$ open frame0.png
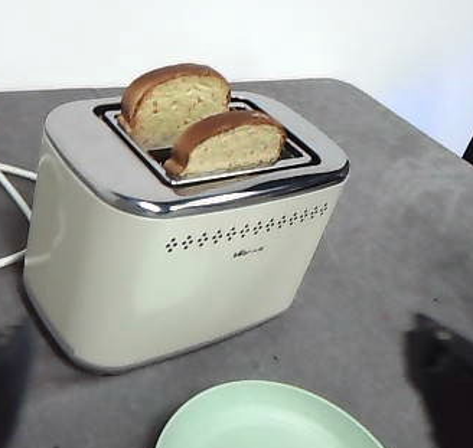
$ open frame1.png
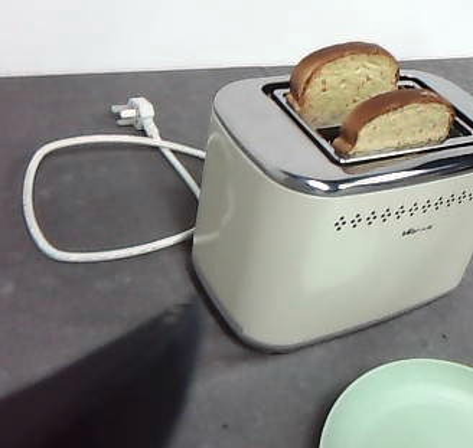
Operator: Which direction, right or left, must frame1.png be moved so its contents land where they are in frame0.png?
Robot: left
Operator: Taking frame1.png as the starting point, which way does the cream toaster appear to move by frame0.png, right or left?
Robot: left
